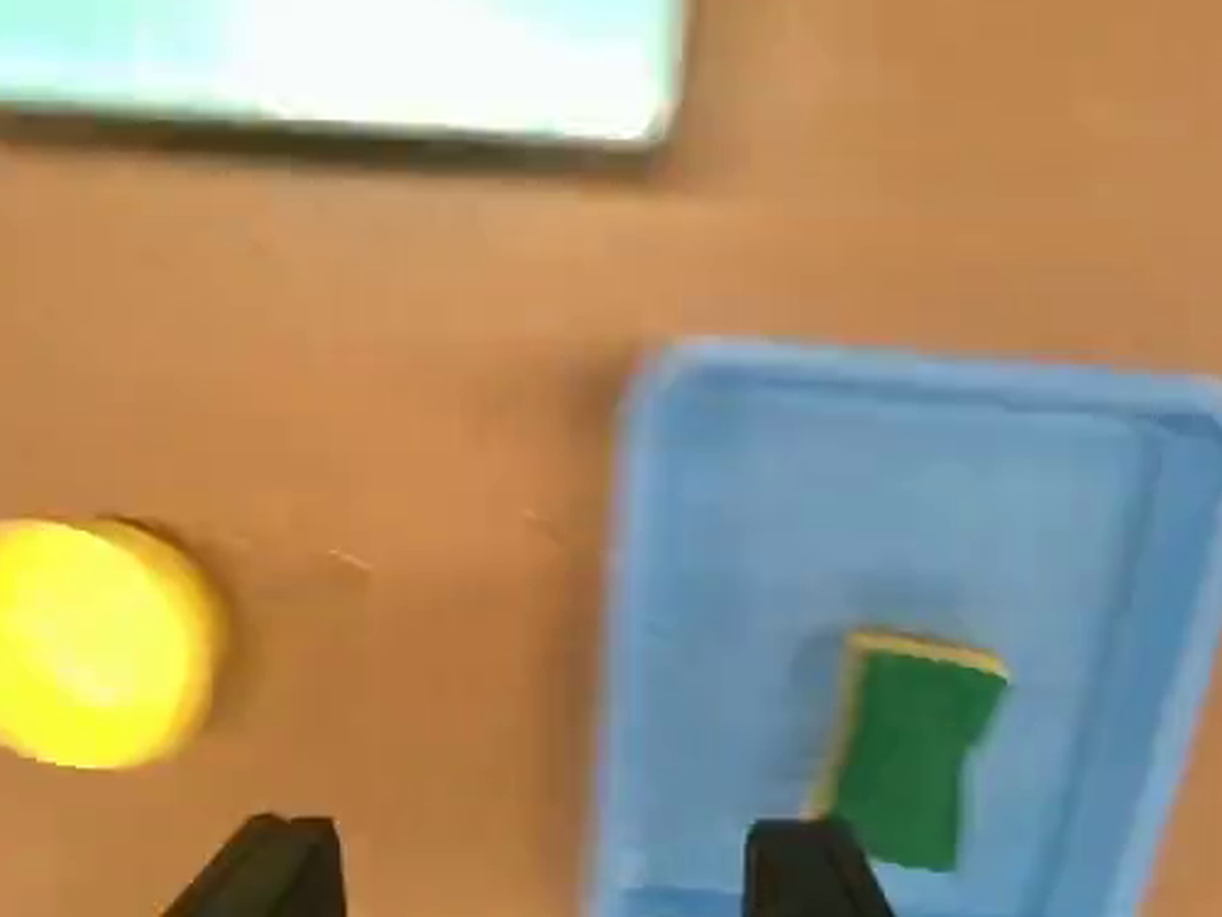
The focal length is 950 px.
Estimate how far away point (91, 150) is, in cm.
39.5
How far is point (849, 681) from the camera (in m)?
0.44
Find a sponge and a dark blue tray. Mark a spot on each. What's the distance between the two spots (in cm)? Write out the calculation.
Sponge: at (910, 737), depth ≈ 42.4 cm
Dark blue tray: at (678, 681), depth ≈ 45.3 cm
Offset across the image ≈ 10.5 cm
Depth offset = 45.3 − 42.4 = 2.9 cm
Straight-line distance = √(offset across the image² + depth offset²) = √(10.5² + 2.9²) = 10.9 cm
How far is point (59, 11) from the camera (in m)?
0.38
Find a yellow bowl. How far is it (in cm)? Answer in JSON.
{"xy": [69, 641], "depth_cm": 44.7}
